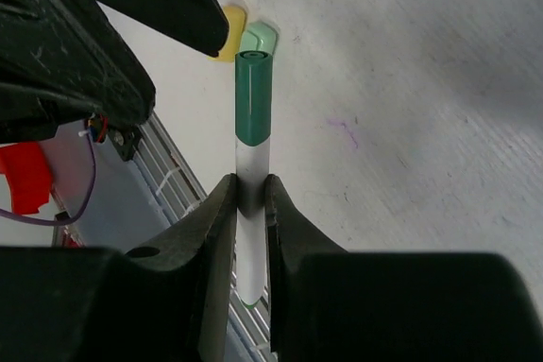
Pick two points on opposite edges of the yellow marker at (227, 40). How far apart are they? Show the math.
Real size: about 4.0 cm
Opposite edges: (221, 61), (237, 6)
Size in pixels = sqrt((237 - 221)^2 + (61 - 6)^2) = 57 px
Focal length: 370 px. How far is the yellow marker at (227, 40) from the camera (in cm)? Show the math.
Depth = focal length * real size / size in pixels = 370 * 4.0 / 57 = 26.0 cm
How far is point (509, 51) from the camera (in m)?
0.165
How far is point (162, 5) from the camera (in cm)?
13.8
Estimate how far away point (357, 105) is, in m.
0.228
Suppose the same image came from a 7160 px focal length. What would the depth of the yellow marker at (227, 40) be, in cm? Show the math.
Depth = focal length * real size / size in pixels = 7160 * 4.0 / 57 = 502.5 cm
